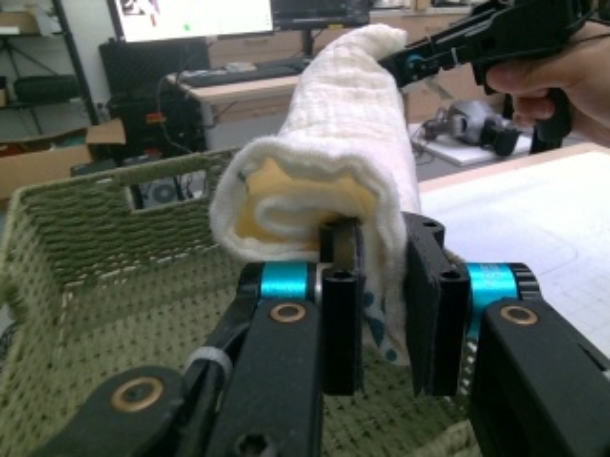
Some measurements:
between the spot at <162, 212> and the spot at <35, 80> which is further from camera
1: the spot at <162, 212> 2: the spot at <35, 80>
2
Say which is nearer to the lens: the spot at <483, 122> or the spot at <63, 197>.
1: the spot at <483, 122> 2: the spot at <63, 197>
2
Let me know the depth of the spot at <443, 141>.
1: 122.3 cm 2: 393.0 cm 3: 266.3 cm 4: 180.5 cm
3
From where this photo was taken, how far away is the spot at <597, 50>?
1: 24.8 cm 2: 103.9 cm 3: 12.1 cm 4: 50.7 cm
1
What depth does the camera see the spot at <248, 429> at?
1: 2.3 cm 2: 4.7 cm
2
